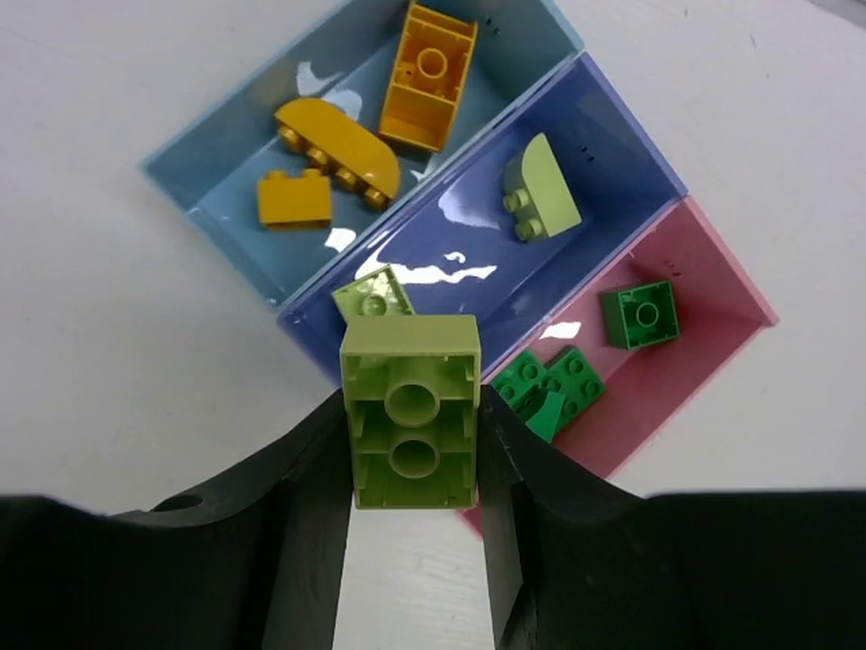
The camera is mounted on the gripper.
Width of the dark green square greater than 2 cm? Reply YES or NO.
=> YES
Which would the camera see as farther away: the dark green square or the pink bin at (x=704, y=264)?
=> The dark green square
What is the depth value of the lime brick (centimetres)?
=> 12.8 cm
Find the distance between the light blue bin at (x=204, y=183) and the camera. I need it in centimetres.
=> 25.0 cm
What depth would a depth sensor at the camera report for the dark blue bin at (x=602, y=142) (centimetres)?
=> 24.5 cm
